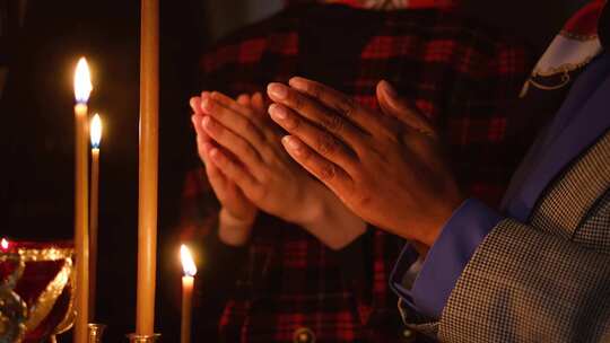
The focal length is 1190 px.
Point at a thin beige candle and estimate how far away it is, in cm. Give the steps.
Pixel: (94, 211)
Edges: (92, 322), (96, 114)
Size in the image = sqrt((96 - 92)**2 + (322 - 114)**2) = 208 px
Real size ~ 18.0 cm
Distance from the camera = focal length * real size / size in the image = 1190 * 18.0 / 208 = 103.0 cm
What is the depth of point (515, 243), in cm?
110.8
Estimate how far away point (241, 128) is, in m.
1.38
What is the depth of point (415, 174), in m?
1.15
